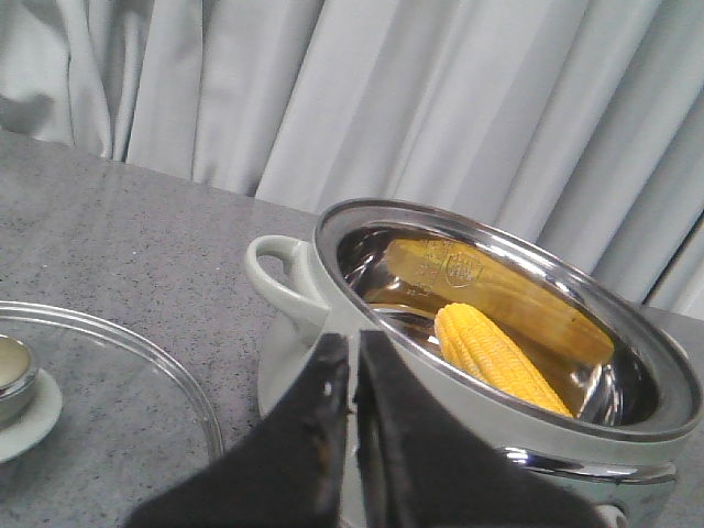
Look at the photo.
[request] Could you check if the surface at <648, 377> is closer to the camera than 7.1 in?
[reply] no
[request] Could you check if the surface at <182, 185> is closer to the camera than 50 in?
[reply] yes
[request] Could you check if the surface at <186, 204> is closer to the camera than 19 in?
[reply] no
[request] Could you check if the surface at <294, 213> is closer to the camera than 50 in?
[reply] yes
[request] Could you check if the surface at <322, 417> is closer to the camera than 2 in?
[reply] no
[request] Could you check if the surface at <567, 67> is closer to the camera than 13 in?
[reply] no
